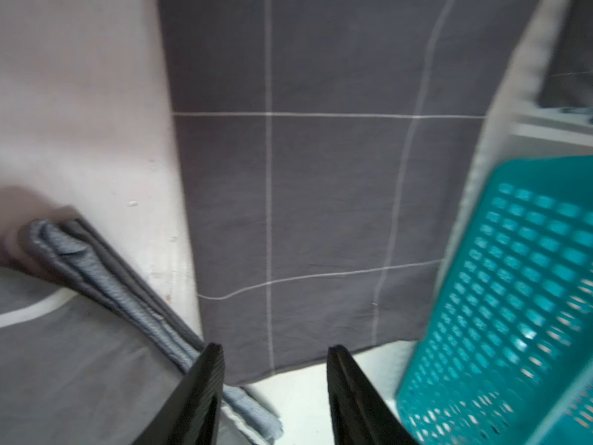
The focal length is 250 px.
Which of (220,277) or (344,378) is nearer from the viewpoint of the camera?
(344,378)

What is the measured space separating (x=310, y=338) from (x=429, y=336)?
13.7cm

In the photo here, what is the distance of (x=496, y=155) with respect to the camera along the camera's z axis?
0.691 ft

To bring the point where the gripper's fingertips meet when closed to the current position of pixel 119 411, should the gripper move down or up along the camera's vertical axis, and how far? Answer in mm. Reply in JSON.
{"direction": "down", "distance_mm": 69}

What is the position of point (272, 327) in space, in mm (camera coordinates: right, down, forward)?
(-18, 71, 180)

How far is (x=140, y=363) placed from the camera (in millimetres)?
143

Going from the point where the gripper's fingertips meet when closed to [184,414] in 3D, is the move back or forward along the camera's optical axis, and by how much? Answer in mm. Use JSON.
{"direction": "back", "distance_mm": 33}

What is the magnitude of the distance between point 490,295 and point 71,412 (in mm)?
296

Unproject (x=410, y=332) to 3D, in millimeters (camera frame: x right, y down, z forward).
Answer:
(98, 89, 229)

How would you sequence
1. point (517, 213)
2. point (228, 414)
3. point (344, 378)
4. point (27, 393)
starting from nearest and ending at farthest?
1. point (344, 378)
2. point (27, 393)
3. point (517, 213)
4. point (228, 414)

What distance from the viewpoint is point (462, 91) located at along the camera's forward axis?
15.3 cm

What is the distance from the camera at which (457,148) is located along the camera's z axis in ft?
0.56

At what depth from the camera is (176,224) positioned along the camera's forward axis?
0.14 metres

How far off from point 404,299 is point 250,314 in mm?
126

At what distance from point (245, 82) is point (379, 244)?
12.9cm

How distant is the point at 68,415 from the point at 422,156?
26.7 centimetres

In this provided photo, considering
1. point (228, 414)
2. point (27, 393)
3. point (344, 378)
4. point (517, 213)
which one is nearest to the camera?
point (344, 378)

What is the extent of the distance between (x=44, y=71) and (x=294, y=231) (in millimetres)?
139

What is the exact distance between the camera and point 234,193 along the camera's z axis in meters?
0.14

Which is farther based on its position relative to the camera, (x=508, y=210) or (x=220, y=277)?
(x=508, y=210)

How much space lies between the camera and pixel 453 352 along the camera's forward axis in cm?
23.1

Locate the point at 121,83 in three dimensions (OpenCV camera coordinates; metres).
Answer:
(-0.081, -0.061, 0.107)

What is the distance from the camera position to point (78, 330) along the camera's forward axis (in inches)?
4.48

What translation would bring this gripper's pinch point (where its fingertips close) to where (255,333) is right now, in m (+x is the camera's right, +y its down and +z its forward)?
(-0.021, 0.024, 0.081)

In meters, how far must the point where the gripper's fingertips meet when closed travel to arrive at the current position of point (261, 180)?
0.08

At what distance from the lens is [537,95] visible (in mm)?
200
